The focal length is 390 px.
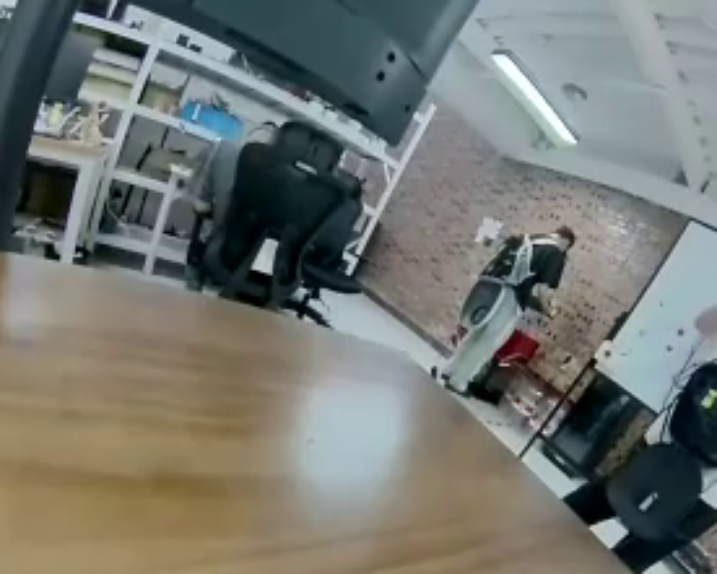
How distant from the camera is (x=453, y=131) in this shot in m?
5.465

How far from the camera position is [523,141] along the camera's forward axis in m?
4.598

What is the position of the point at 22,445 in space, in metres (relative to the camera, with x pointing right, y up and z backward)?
(-0.135, -0.050, -0.122)

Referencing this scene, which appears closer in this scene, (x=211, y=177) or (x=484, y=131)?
(x=211, y=177)

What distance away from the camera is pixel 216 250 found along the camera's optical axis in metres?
1.876

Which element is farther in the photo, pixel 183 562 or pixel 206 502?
pixel 206 502

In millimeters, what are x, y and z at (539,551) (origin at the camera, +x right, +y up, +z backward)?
(119, -162, -197)

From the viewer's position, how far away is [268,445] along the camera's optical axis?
0.634ft

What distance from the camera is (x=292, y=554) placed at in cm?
12.7

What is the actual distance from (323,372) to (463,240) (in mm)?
4757

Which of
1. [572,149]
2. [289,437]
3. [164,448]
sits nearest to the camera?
[164,448]

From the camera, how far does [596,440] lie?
255.8cm

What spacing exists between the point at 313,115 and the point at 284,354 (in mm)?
3144

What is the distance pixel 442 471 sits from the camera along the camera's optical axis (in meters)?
0.248

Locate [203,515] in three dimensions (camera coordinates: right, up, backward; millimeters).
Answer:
(-63, -84, -129)

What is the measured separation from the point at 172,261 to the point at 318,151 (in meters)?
1.847

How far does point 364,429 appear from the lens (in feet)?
0.850

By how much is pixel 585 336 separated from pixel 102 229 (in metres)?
4.028

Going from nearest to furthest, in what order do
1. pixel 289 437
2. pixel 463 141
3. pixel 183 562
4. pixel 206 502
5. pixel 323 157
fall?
pixel 183 562 < pixel 206 502 < pixel 289 437 < pixel 323 157 < pixel 463 141

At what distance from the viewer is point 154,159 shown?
314.0 cm

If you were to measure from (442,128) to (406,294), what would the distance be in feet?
7.801

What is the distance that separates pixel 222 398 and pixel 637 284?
3.935 metres

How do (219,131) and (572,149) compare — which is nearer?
(219,131)
